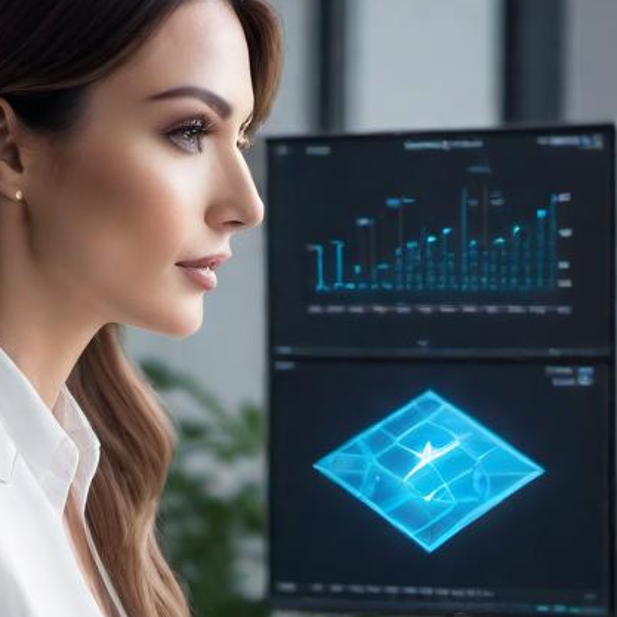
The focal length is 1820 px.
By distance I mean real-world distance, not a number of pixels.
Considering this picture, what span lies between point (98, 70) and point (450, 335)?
0.59m

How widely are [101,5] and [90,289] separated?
20 cm

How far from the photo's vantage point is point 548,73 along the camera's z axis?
3875mm

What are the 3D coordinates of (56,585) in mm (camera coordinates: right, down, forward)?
(-169, 186, 1231)

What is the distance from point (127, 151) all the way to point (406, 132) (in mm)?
564

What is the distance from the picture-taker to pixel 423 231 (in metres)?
1.78

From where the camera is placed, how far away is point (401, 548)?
176 cm

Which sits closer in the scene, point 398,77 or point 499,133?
point 499,133

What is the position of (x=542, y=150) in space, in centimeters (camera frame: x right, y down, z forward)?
(22, -15, 173)

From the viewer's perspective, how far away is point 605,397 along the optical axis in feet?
5.51

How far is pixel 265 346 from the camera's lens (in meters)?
1.86

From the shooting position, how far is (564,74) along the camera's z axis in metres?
3.59

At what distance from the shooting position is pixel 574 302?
1.70 m

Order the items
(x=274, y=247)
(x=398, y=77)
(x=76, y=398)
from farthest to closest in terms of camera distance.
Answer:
(x=398, y=77), (x=274, y=247), (x=76, y=398)

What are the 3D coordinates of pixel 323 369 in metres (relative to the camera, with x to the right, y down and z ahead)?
(0.01, 0.06, 1.81)

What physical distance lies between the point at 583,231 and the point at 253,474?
274cm

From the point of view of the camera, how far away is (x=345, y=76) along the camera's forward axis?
15.3 ft

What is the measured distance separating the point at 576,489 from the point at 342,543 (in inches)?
9.8

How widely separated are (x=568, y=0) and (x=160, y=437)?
211 centimetres

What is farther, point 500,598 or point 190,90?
point 500,598

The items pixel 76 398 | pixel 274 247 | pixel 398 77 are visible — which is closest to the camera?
pixel 76 398

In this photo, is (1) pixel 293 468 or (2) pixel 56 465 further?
(1) pixel 293 468

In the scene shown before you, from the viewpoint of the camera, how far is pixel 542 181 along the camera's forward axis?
1724 millimetres
